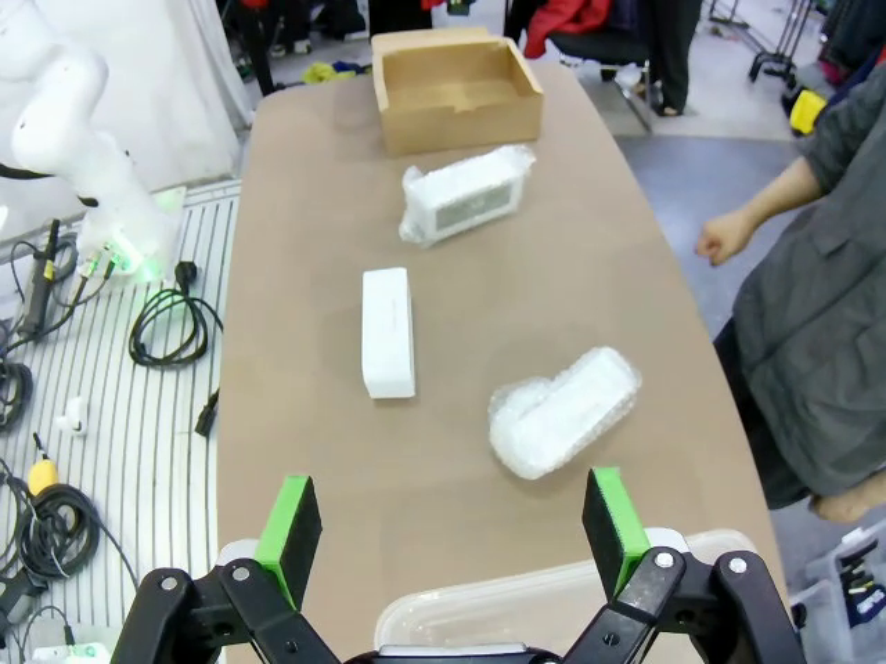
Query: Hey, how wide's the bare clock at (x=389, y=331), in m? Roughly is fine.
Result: 0.05 m
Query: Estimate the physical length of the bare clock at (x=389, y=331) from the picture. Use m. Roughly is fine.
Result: 0.14 m
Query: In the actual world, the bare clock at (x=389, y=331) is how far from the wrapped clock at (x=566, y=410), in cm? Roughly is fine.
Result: 19 cm
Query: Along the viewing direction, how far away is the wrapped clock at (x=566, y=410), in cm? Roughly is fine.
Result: 45 cm
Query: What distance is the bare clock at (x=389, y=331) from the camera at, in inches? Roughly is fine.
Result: 20 in
